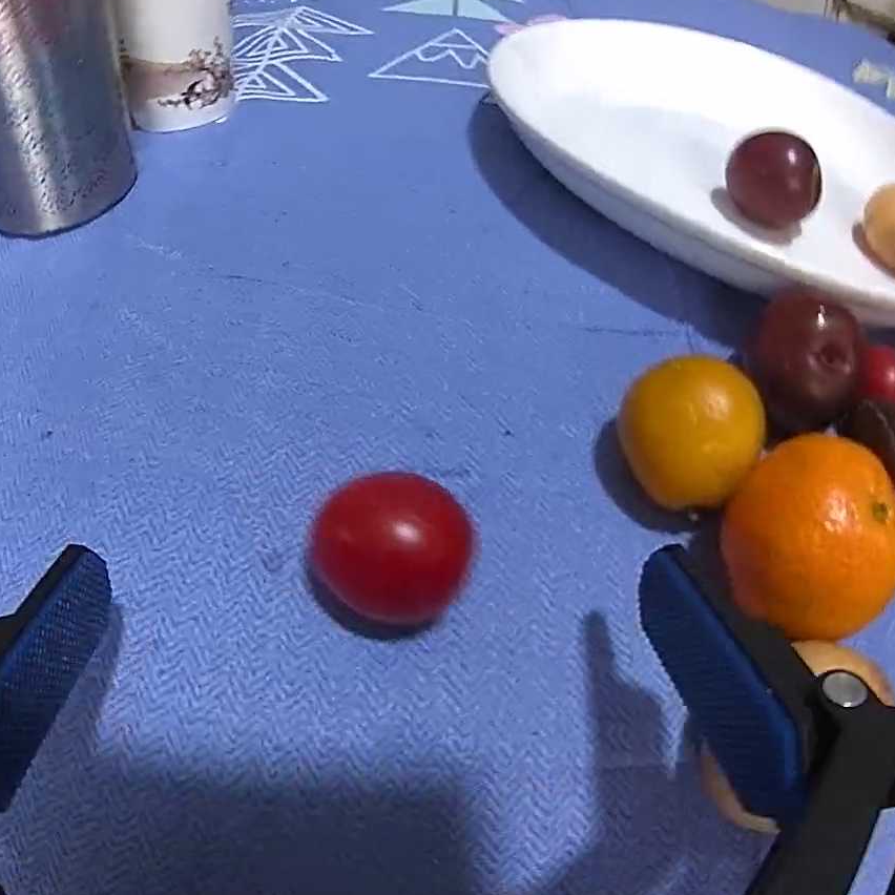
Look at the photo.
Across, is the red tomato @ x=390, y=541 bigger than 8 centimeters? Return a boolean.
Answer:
False
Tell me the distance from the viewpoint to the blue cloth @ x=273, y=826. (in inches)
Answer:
Depth: 3.9 inches.
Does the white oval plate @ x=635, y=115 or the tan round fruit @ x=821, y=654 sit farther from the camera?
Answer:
Farther: the white oval plate
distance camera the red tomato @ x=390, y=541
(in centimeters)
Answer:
Its depth is about 11.5 centimeters.
